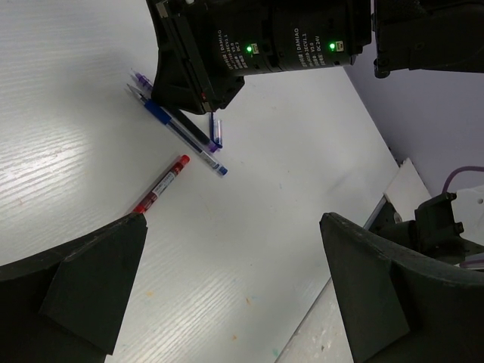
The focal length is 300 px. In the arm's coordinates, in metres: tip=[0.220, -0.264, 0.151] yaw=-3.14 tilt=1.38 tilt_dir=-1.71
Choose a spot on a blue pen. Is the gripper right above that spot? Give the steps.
Blue pen: pixel (156, 111)
Spot straight below the gripper: (139, 262)
Gap right in the image ~ -0.009 m (measured in the arm's xy plane; from this camera angle, the point appears right of the landing spot)
Gap up in the image ~ 0.150 m
Image right, in the arm's axes = (cos(yaw), sin(yaw)) = (cos(-3.14), sin(-3.14)) = (-1.000, -0.002)
Image up, in the arm's axes = (-sin(yaw), cos(yaw)) = (0.002, -1.000)
Move = gap right * image right + gap up * image up = -0.009 * (-1.000, -0.002) + 0.150 * (0.002, -1.000) = (0.009, -0.150) m
Goal = tip + move = (0.220, -0.264) + (0.009, -0.150) = (0.229, -0.414) m
Distance to move = sqrt(0.009**2 + (-0.150)**2) = 0.150 m
Lined up (within 0.02 m)? 0.150 >= 0.02, so no
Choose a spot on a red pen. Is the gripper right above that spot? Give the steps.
Red pen: pixel (169, 178)
Spot straight below the gripper: (139, 262)
Gap right in the image ~ 0.014 m
Gap up in the image ~ 0.082 m
Image right, in the arm's axes = (cos(yaw), sin(yaw)) = (cos(-3.14), sin(-3.14)) = (-1.000, -0.002)
Image up, in the arm's axes = (-sin(yaw), cos(yaw)) = (0.002, -1.000)
Move = gap right * image right + gap up * image up = 0.014 * (-1.000, -0.002) + 0.082 * (0.002, -1.000) = (-0.014, -0.082) m
Goal = tip + move = (0.220, -0.264) + (-0.014, -0.082) = (0.206, -0.346) m
Distance to move = sqrt((-0.014)**2 + (-0.082)**2) = 0.083 m
Lined up (within 0.02 m)? 0.083 >= 0.02, so no
